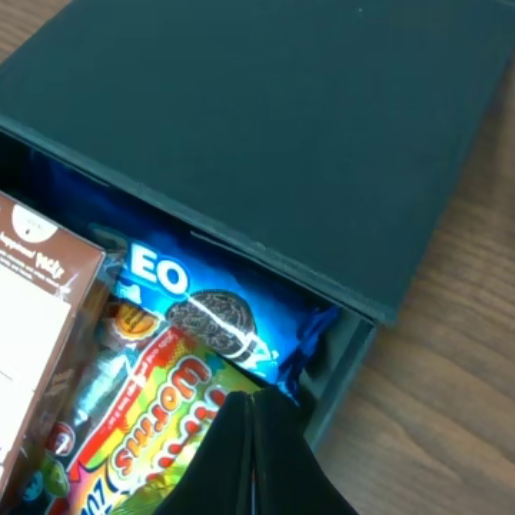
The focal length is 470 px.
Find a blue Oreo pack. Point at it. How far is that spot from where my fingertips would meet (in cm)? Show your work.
Where the fingertips would meet: at (245, 425), depth ≈ 9.5 cm
Blue Oreo pack: at (188, 281), depth ≈ 21.4 cm
Forward = object depth − fingertip depth = 21.4 − 9.5 = 11.9 cm
Right of the fingertips ≈ -2.6 cm
Down from the fingertips ≈ -2.3 cm
Distance = √(forward² + right² + down²) = √(11.9² + (-2.6)² + (-2.3)²) = 12.4 cm
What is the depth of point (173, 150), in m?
0.188
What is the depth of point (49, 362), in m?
0.208
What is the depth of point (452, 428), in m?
0.228
